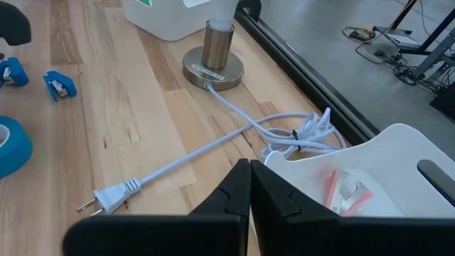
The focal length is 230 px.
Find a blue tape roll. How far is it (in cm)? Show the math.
Location: (16, 148)
Endpoints: (16, 121), (16, 170)
Apparent size = 170 − 121 = 49 px
Physical size ≈ 4.8 cm
Depth = focal length × physical size / apparent size = 230 × 4.8 / 49 = 22.5 cm
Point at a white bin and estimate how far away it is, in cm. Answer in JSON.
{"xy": [379, 161], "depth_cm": 27.2}
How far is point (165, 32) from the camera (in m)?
0.399
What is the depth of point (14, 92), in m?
0.276
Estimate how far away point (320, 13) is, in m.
3.205
